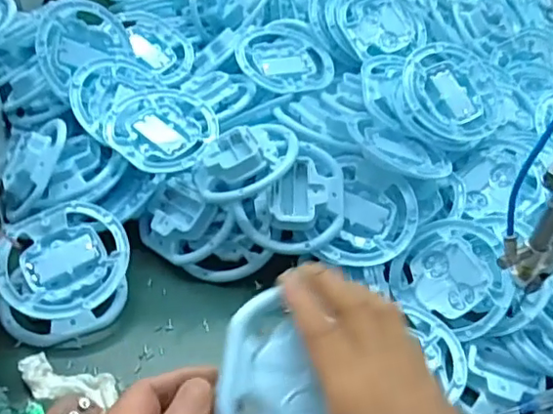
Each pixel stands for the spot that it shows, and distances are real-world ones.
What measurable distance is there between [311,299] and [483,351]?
0.237m

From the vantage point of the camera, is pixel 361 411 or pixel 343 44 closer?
pixel 361 411

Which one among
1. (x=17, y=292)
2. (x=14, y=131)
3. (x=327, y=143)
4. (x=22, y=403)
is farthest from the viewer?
(x=14, y=131)

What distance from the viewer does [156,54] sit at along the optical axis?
664 mm

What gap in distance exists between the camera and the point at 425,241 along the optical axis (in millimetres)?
527

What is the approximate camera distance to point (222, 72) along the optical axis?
61.7 centimetres

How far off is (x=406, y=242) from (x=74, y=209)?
0.295 metres

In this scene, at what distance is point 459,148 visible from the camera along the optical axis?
22.06 inches

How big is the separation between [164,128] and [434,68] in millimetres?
271

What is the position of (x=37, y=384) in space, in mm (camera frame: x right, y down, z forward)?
(-178, 132, 432)

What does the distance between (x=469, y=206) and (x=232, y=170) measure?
22.7cm

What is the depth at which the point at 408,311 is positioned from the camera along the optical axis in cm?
50.6

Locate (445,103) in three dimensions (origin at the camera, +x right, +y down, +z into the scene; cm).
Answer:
(16.3, -10.1, 56.1)

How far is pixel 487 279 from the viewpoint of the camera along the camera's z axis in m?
0.481

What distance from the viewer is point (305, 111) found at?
57.1 centimetres

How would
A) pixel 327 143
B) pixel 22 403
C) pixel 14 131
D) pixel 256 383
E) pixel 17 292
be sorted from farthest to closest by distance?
pixel 14 131 → pixel 327 143 → pixel 17 292 → pixel 22 403 → pixel 256 383

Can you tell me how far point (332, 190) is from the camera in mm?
519

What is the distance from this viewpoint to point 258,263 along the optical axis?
52.7 centimetres

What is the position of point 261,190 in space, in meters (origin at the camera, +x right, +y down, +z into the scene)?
(-0.013, -0.014, 0.501)

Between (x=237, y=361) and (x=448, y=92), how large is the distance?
0.378m

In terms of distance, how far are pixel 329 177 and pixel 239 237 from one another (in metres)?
0.098

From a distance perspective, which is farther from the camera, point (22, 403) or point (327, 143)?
point (327, 143)

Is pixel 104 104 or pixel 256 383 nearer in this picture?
pixel 256 383
